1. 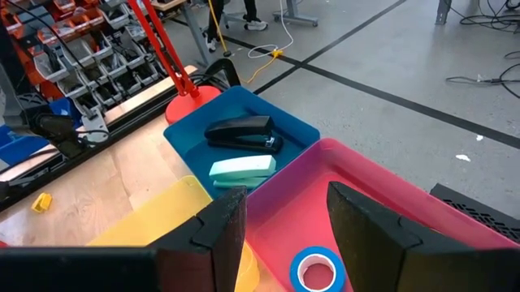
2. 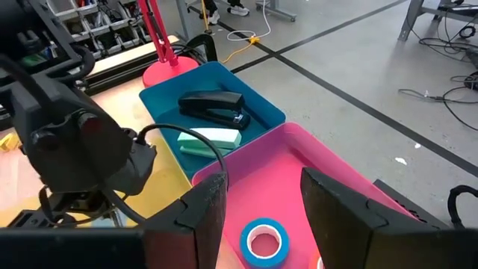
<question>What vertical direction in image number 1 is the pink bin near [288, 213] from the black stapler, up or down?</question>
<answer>Down.</answer>
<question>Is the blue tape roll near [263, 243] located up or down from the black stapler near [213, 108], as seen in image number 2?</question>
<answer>Down.</answer>
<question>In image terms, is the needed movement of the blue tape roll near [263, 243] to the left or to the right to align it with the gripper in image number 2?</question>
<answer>Left.</answer>
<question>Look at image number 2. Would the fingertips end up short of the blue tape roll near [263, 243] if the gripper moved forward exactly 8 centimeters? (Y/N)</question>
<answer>Y.</answer>
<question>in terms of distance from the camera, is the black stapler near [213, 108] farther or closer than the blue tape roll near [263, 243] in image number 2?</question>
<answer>Farther.</answer>
